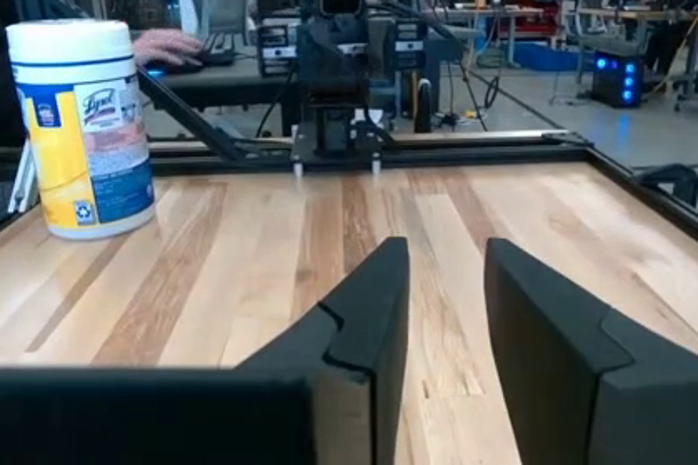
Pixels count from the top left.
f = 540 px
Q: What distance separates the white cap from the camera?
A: Approximately 19.5 in
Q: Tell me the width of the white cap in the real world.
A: Approximately 1.6 in
